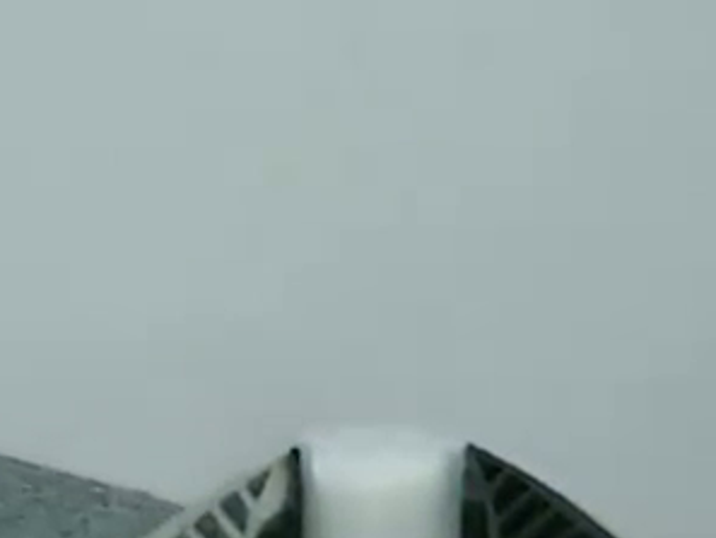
Query: How far is it from point x=382, y=534 over to point x=623, y=302?
A. 147.8 centimeters
B. 43.5 centimeters
C. 23.6 centimeters
D. 80.1 centimeters
Result: B.
Query: Given point x=75, y=447 and point x=186, y=6, return the one closer to the camera.
A. point x=186, y=6
B. point x=75, y=447
Result: A.
Query: Length of the straight line joining point x=186, y=6 and point x=606, y=150?
A. 13.3 centimeters
B. 20.1 centimeters
Result: B.
Query: Am I right that point x=382, y=534 is closer to the camera than point x=606, y=150, or not?
A. Yes
B. No
Result: A.
Query: Distance, point x=623, y=100 to point x=75, y=447?
A. 33.8 centimeters
B. 16.1 centimeters
Result: A.
Query: Camera-to-point x=189, y=145 range?
A. 90.1 centimeters
B. 30.6 centimeters
C. 52.5 centimeters
D. 154.6 centimeters
Result: C.
Query: what is distance of point x=623, y=302 to the camera
A. 25.2 centimeters
B. 11.9 centimeters
C. 114.1 centimeters
D. 53.7 centimeters
Result: D.
